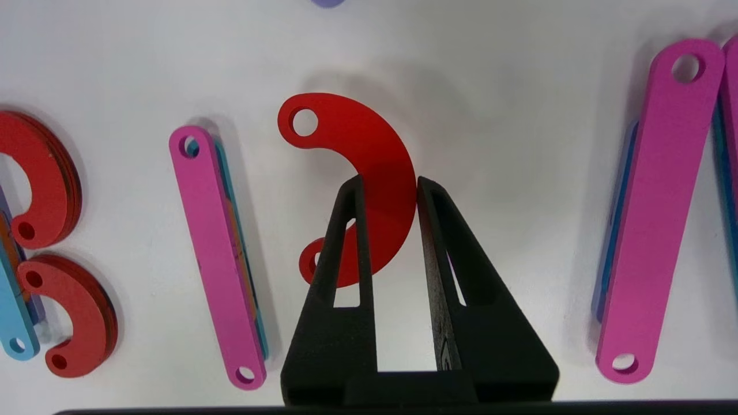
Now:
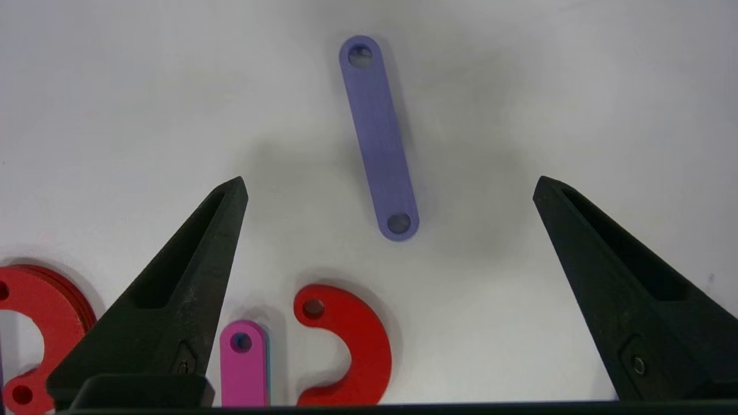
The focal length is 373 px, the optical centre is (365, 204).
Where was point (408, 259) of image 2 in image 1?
[345, 30]
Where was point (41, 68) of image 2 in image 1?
out of view
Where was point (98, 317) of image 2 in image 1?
[72, 155]
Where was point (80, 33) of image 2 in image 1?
out of view
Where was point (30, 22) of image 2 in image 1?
out of view
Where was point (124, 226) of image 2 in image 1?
[70, 58]
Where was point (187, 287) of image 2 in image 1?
on the gripper
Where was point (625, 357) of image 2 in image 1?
on the gripper
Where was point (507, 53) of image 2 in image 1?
out of view
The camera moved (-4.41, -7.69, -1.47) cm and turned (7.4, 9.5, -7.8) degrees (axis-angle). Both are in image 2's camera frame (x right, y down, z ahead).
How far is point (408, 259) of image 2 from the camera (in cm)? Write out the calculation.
Match in image 1: (345, 30)
Lens distortion: small
Corrected for the turn = (345, 30) rotated by (-7.4, -9.5, 7.8) degrees = (305, 78)
Disparity in y = 78 - 259 = -181 px
Pixels from centre = 78 - 204 = -126 px
Depth = (focal length * move down - pixels from centre * move ahead) / disparity = (373 * (-7.69) - (-126) * (-1.47)) / (-181) = (-2868.37 - 185.22) / (-181) = -3053.59 / (-181) = 16.9 cm
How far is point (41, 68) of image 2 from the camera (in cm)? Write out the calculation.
Match in image 1: out of view, so can't triangulate
Depth by eye: about 16.7 cm
